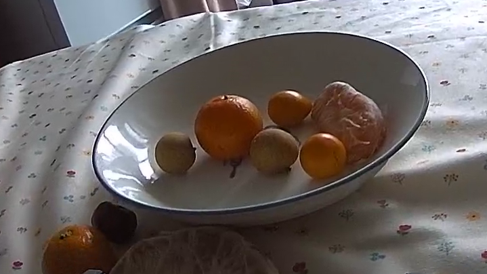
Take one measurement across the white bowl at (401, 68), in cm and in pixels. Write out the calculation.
True size: about 19.7 cm
Opposite edges: (94, 175), (428, 88)
Size in the image = sqrt((428 - 94)^2 + (175 - 88)^2) = 345 px
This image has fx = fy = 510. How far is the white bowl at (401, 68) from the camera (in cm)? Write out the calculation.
Depth = focal length * true size / size in the image = 510 * 19.7 / 345 = 29.1 cm
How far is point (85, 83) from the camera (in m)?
0.518
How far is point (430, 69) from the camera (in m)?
0.366
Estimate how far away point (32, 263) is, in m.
0.284
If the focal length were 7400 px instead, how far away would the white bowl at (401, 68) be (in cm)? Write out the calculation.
Depth = focal length * true size / size in the image = 7400 * 19.7 / 345 = 422.6 cm
